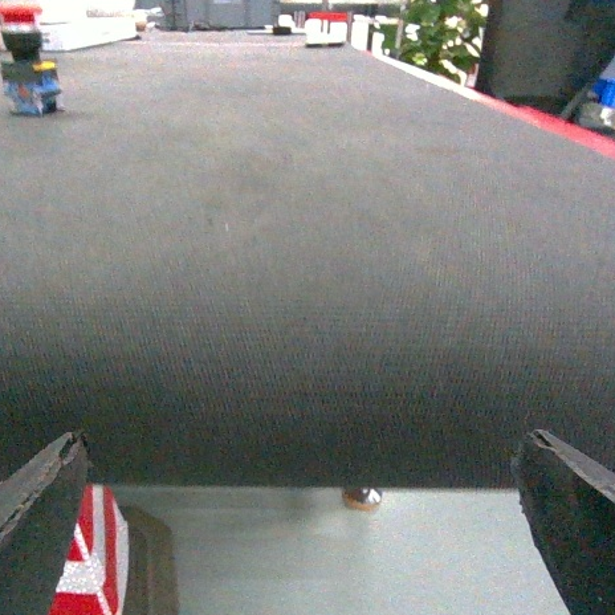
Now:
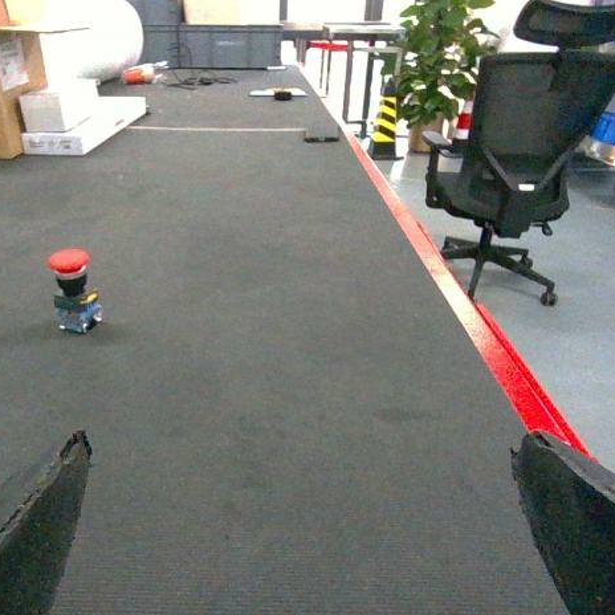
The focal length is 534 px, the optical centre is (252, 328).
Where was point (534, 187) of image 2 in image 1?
hidden
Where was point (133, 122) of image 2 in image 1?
[121, 40]
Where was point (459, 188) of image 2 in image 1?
hidden
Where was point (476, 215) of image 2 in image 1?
hidden
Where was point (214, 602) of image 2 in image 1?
[186, 261]
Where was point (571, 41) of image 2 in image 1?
out of view
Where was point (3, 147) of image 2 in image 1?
out of view
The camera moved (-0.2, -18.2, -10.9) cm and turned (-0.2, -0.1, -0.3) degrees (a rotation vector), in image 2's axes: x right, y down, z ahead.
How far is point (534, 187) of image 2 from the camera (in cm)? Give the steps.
In image 1: hidden, so can't triangulate
Depth ~ 197.6 cm
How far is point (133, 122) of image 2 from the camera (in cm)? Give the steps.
In image 1: (121, 40)
Lens distortion: small
Without the rotation = (121, 40) rotated by (0.2, 0.1, 0.3) degrees = (123, 37)
Disparity in y = 37 - 122 = -85 px
Pixels from centre = 37 - 328 = -291 px
Depth = (focal length * move down - pixels from centre * move ahead) / disparity = (534 * (-18.2) - (-291) * (-10.9)) / (-85) = (-9718.8 - 3171.9) / (-85) = -12890.7 / (-85) = 151.7 cm
